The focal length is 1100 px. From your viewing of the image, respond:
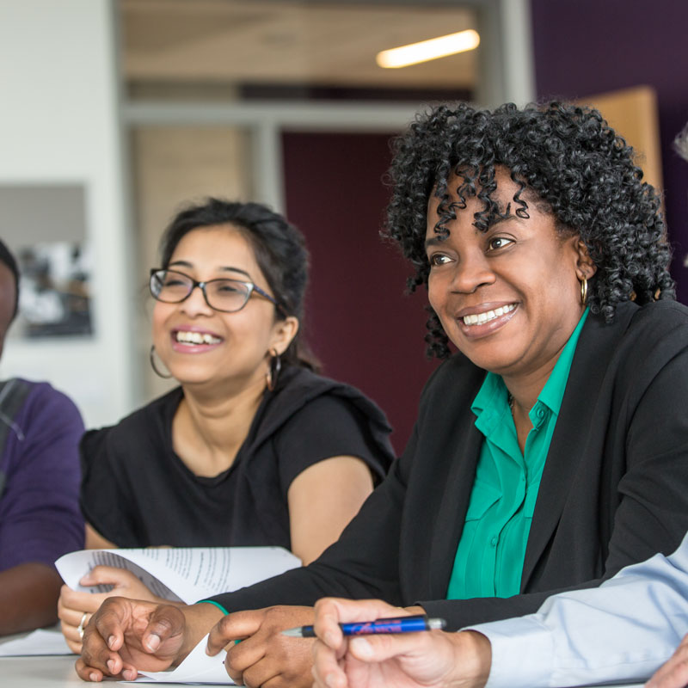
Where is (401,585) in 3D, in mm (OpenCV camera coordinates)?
(90, 380, 1726)

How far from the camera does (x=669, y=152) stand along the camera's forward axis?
191 inches

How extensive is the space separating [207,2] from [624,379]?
4307mm

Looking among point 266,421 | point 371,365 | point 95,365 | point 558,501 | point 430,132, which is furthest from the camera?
point 371,365

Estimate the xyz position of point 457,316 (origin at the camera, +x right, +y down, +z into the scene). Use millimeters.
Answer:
(176, -42, 1688)

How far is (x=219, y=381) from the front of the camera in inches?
92.9

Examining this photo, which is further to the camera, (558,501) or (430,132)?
(430,132)

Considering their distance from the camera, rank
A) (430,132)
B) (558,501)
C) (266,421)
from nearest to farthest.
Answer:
(558,501) → (430,132) → (266,421)

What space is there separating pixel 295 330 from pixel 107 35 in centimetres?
297

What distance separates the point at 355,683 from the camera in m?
1.12

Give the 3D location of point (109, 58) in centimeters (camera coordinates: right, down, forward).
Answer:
(-106, -130, 497)

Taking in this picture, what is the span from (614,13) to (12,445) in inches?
153

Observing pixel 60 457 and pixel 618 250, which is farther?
pixel 60 457

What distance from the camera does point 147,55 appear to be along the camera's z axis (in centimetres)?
520

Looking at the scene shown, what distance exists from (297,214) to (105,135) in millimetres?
1134

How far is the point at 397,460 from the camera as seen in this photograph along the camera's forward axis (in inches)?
72.8

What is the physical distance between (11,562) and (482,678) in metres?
1.27

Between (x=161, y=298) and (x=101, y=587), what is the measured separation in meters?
0.76

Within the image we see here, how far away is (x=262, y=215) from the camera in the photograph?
251 centimetres

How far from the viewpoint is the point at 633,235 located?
1628 mm

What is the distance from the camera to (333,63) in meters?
5.58

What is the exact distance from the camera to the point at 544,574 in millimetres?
1419
